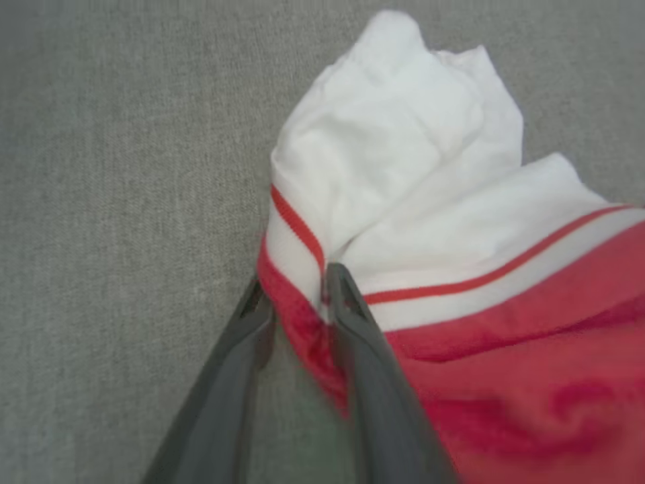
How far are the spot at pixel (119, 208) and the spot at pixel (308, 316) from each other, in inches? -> 3.0 inches
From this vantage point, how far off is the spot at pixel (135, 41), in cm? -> 12.6 centimetres
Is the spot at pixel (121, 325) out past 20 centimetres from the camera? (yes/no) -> no
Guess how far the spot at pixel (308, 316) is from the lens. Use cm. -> 8.6 centimetres
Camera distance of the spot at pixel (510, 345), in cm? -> 9.5 centimetres
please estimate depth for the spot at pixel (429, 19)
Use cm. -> 14.7 centimetres
